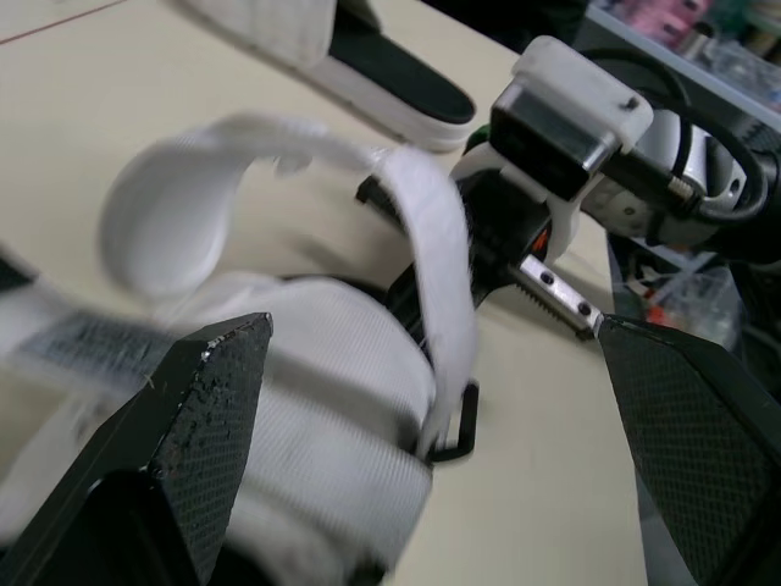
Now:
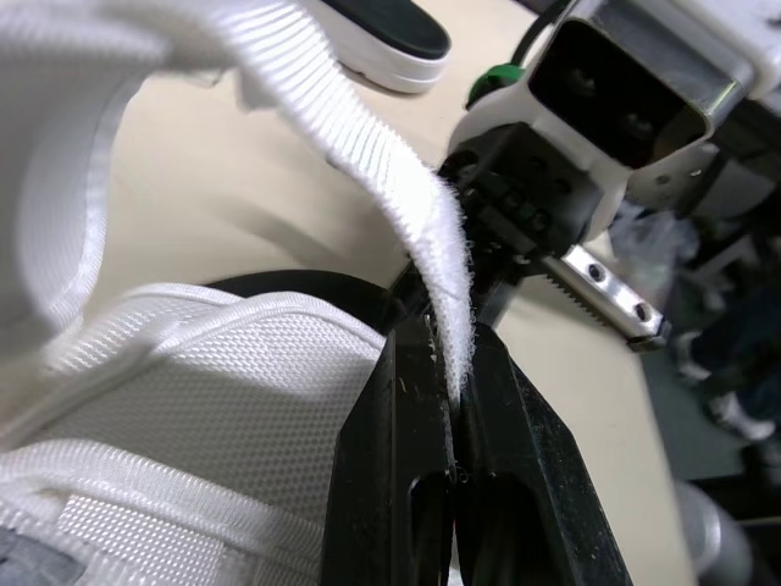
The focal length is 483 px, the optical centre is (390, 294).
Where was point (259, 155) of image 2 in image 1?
[313, 196]
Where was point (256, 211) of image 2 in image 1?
[307, 235]
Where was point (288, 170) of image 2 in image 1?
[334, 207]
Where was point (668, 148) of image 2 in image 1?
[581, 190]
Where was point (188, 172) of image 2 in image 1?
[261, 206]
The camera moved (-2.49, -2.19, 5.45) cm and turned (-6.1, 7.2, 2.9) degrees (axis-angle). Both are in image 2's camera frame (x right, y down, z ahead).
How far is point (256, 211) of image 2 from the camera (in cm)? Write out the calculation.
Same point in image 1: (307, 235)
Lens distortion: small
Without the rotation = (307, 235) rotated by (6.1, -7.2, -2.9) degrees = (236, 185)
Parallax in y = 185 - 211 = -26 px
Pixels from centre = 185 - 294 = -109 px
Depth = (focal length * move down - pixels from centre * move ahead) / parallax = (483 * (-2.19) - (-109) * 5.45) / (-26) = (-1057.77 - (-594.05)) / (-26) = -463.72 / (-26) = 17.8 cm
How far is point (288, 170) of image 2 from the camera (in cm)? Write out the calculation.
Same point in image 1: (334, 207)
Lens distortion: small
Without the rotation = (334, 207) rotated by (6.1, -7.2, -2.9) degrees = (263, 155)
Parallax in x = 263 - 288 = -25 px
Pixels from centre = 263 - 390 = -127 px
Depth = (focal length * move right - pixels from centre * move ahead) / parallax = (483 * (-2.49) - (-127) * 5.45) / (-25) = (-1202.67 - (-692.15)) / (-25) = -510.52 / (-25) = 20.4 cm
